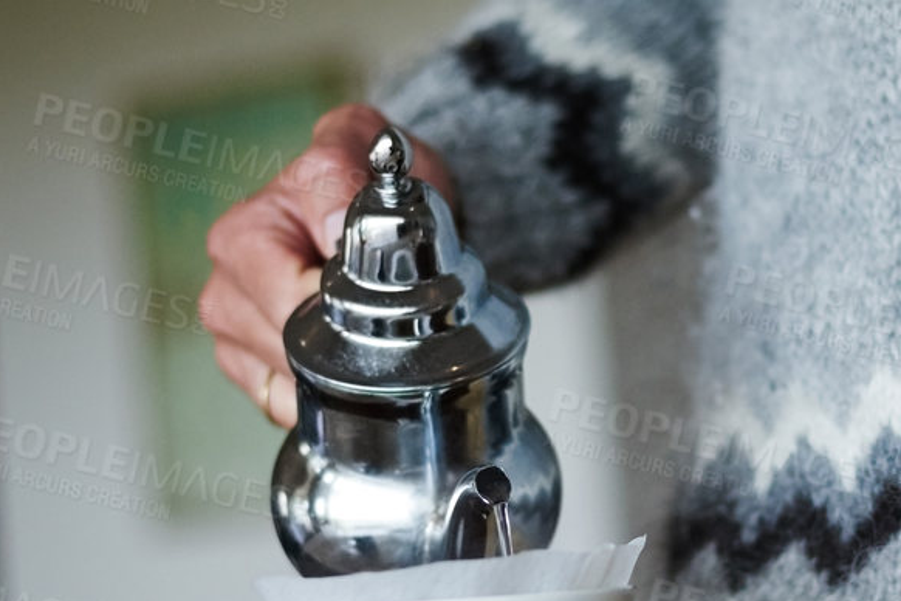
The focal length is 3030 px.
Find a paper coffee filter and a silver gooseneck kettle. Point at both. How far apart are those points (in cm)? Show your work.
Paper coffee filter: pixel (460, 578), depth ≈ 89.1 cm
Silver gooseneck kettle: pixel (406, 398), depth ≈ 96.0 cm
Offset in the image plane ≈ 5.9 cm
Depth offset = 96.0 − 89.1 = 6.9 cm
Straight-line distance = √(offset in the image plane² + depth offset²) = √(5.9² + 6.9²) = 9.1 cm
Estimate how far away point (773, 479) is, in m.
1.14
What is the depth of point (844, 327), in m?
1.10
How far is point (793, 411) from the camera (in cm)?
112.9
